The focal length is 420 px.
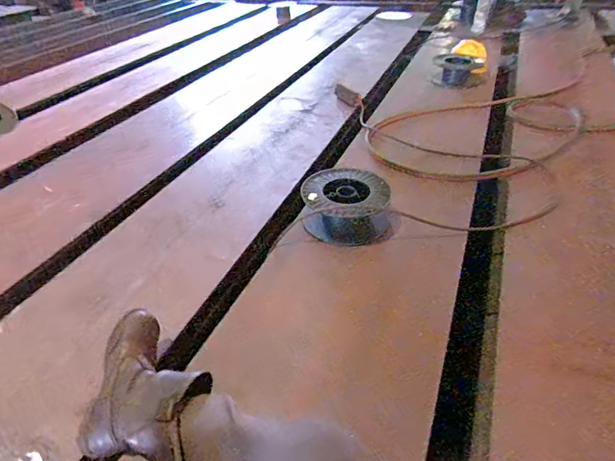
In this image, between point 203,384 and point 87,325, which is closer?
point 203,384

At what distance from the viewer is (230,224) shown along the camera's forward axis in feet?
4.887

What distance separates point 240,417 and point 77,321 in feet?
2.045

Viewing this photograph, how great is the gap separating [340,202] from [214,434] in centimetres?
75.8

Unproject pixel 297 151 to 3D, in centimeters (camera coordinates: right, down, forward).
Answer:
(-3.9, -31.6, 168.0)

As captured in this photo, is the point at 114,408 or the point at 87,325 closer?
the point at 114,408

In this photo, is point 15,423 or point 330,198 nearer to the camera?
point 15,423

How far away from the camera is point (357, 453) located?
55.1cm

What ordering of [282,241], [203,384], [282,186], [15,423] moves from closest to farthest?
[203,384] < [15,423] < [282,241] < [282,186]

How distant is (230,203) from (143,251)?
1.200 feet

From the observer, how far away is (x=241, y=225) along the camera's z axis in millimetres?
1482

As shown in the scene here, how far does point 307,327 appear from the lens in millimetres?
864

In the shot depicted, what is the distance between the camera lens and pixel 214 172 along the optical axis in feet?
5.015

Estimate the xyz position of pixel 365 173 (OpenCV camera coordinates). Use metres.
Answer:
(0.171, -0.168, 1.238)

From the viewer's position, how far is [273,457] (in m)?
0.591

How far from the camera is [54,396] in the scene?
0.875 metres

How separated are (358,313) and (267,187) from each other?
0.822 meters

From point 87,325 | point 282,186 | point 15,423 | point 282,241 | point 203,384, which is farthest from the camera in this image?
point 282,186

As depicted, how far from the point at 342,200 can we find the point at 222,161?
69.1cm

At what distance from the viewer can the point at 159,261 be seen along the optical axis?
130.1 cm

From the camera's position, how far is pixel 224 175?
155.0 centimetres

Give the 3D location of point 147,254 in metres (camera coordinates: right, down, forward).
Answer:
(-0.493, 0.074, 1.293)

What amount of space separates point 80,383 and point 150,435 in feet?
0.914
